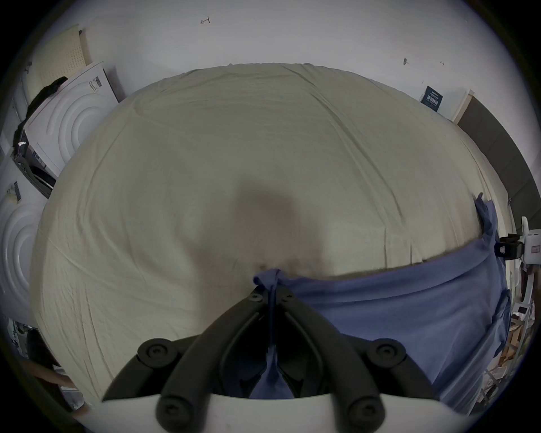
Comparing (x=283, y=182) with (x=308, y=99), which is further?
(x=308, y=99)

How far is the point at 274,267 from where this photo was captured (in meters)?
0.12

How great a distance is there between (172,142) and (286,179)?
170 mm

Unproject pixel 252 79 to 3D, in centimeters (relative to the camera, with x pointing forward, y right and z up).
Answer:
(30.4, -4.6, 34.8)

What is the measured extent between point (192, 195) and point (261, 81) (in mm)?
342

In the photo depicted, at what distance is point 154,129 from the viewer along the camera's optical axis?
0.21 m

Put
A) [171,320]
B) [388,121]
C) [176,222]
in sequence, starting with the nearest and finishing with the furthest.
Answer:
1. [171,320]
2. [176,222]
3. [388,121]

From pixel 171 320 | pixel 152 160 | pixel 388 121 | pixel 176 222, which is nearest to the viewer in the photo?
pixel 171 320

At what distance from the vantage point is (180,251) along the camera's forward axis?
119 mm

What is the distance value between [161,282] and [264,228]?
0.10 metres

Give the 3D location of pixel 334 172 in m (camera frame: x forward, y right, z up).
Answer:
(0.155, 0.066, 0.047)

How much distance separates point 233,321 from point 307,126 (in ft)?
0.74

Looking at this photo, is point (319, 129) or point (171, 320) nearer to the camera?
point (171, 320)

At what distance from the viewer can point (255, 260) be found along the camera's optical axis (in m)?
0.12

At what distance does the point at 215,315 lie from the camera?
0.10 meters

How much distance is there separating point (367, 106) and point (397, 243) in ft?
1.00

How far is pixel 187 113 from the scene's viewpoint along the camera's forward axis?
0.22m

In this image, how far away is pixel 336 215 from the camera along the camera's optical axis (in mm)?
133

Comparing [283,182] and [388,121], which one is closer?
[283,182]

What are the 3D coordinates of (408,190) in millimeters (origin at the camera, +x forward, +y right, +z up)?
(148, 168, 32)

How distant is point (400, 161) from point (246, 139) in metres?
0.21

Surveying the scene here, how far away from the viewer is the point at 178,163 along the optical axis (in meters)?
0.16

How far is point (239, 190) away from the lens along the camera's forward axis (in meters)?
0.14
